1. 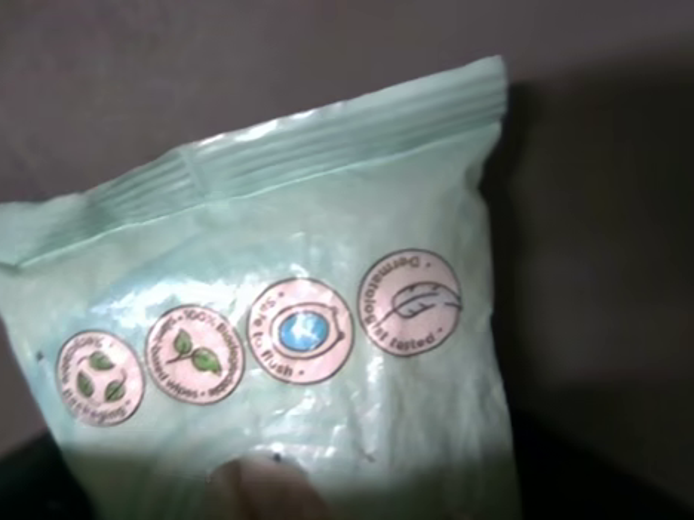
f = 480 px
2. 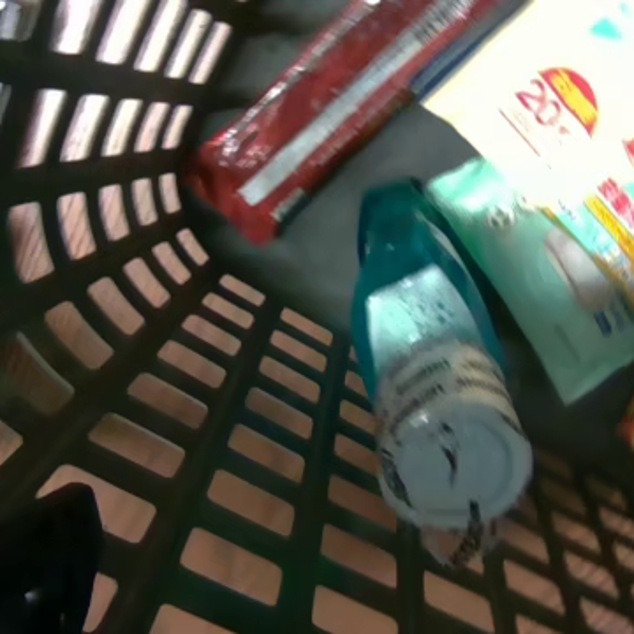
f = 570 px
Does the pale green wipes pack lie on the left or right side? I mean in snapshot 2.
Right
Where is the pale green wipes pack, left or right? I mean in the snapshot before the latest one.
Left
